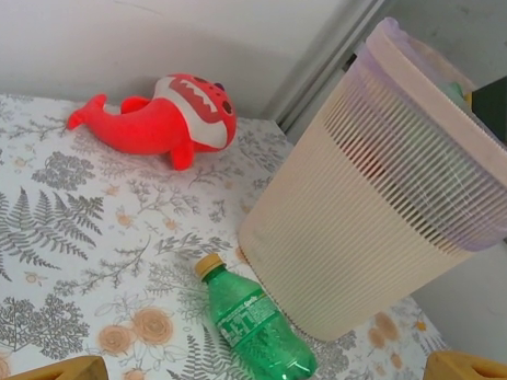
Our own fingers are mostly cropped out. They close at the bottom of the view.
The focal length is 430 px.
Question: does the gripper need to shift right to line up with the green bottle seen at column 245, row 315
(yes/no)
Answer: no

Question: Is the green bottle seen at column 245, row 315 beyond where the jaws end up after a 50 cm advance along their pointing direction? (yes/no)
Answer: no

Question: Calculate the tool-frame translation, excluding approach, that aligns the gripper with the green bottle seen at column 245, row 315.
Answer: left: 1.6 cm; down: 19.5 cm

